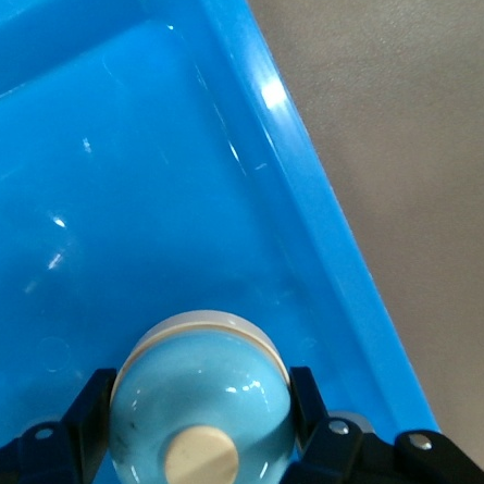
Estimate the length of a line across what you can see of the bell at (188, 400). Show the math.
Physical size ≈ 5.4 cm
Endpoints: (110, 400), (290, 400)
Size in pixels = 290 - 110 = 180 px
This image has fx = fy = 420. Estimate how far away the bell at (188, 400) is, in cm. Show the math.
Depth = focal length * physical size / size in pixels = 420 * 5.4 / 180 = 12.6 cm
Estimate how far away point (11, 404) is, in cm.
19.5
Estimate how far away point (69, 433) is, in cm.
11.3
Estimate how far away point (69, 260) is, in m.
0.187
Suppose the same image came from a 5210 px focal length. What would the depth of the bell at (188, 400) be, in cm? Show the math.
Depth = focal length * physical size / size in pixels = 5210 * 5.4 / 180 = 156.3 cm
